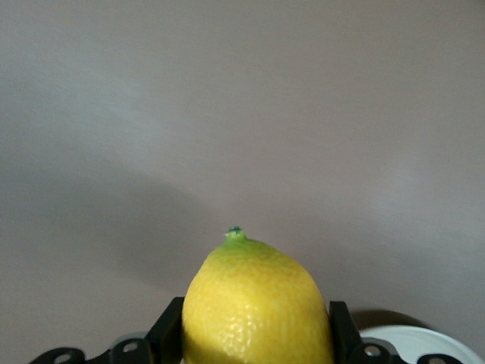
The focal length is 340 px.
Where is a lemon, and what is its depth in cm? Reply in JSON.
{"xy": [257, 340], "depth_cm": 11.7}
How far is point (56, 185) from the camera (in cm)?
26.9
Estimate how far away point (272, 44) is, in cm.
27.7
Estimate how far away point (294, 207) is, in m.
0.288
